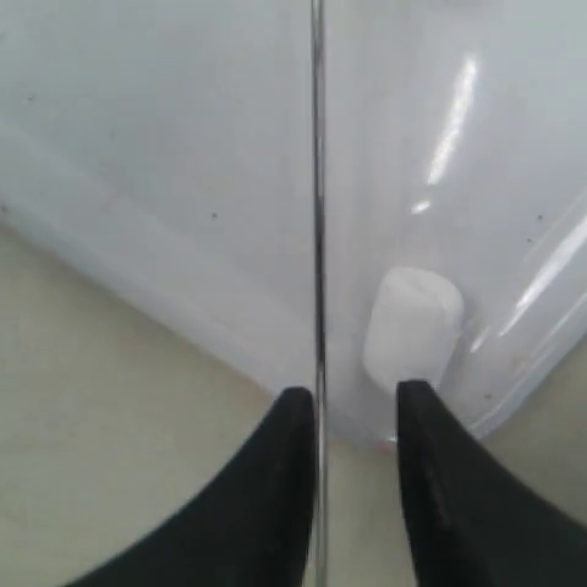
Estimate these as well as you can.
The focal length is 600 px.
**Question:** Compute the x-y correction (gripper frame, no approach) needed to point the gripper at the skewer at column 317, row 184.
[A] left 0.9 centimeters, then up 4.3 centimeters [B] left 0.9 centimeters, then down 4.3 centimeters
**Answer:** A

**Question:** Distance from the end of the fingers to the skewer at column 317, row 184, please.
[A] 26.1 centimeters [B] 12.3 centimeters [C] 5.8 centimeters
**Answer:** C

